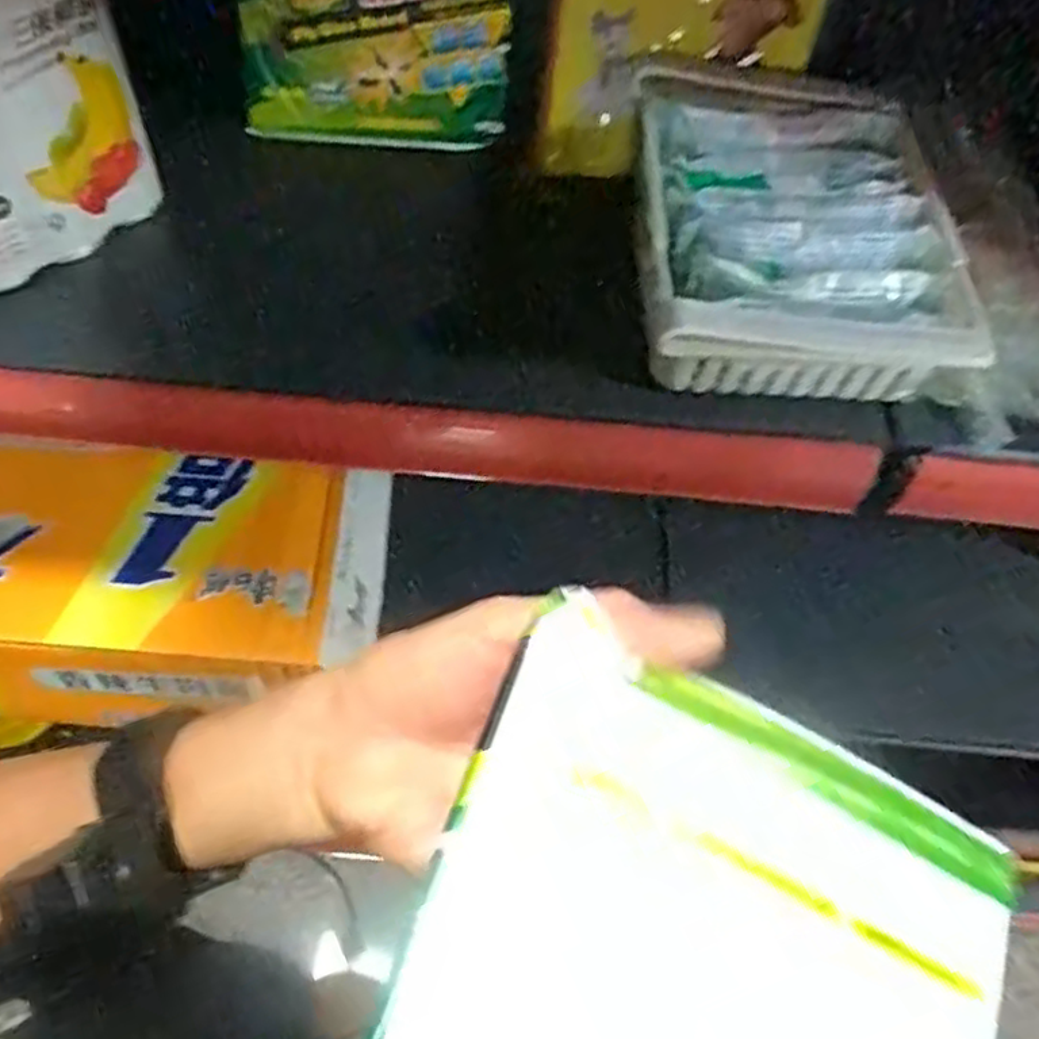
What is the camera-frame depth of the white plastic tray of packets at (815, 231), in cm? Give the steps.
Opposite edges: (634, 247), (965, 249)
Actual size across the view ~ 18.1 cm
Size in the image = sqrt((965 - 634)**2 + (249 - 247)**2) = 331 px
Focal length ~ 830 px
Distance from the camera = focal length * actual size / size in the image = 830 * 18.1 / 331 = 45.4 cm
